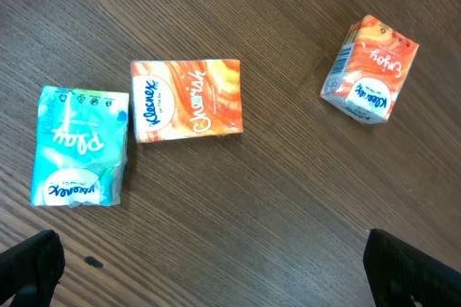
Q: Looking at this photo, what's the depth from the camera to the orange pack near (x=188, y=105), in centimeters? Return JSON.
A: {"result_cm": 19.7}
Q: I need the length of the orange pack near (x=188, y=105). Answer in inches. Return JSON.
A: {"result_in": 2.7}
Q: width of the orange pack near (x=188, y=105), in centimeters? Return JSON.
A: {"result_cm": 4.9}
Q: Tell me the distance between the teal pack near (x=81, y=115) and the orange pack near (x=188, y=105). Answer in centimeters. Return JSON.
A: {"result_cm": 6.4}
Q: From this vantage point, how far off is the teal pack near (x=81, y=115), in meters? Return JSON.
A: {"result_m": 0.173}
